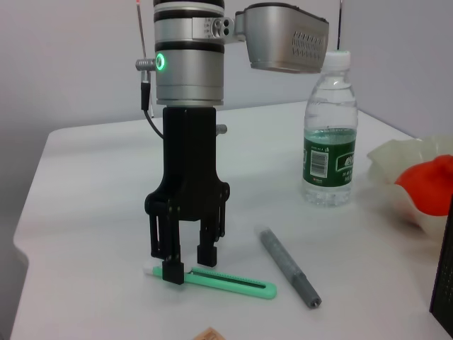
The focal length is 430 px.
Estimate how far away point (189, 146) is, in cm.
33.9
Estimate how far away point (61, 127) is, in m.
0.84
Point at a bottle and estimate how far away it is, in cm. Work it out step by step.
Pixel: (330, 135)
Edge pixels: (327, 205), (333, 51)
Size in pixels = √((333 - 327)² + (205 - 51)²) = 154 px
True size ≈ 18.0 cm
Distance from the camera = focal length × true size / size in pixels = 430 × 18.0 / 154 = 50.3 cm
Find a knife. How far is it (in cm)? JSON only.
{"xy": [233, 285], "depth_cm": 38.4}
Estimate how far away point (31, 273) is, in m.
0.42
